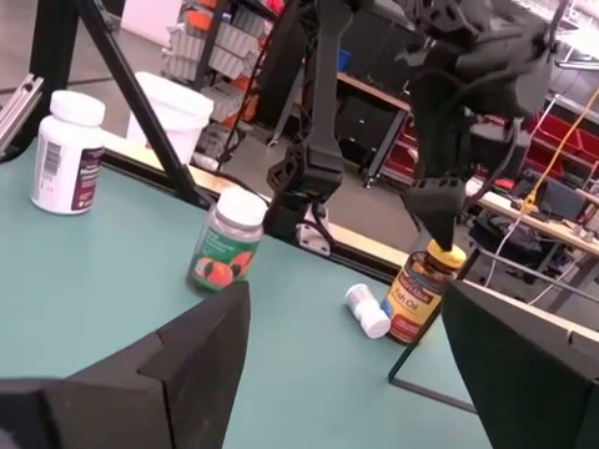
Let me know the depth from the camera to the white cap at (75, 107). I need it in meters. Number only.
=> 0.423
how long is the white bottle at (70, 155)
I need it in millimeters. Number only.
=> 135
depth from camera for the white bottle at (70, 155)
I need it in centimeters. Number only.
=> 43.0
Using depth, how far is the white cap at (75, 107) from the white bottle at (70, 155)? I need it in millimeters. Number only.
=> 50
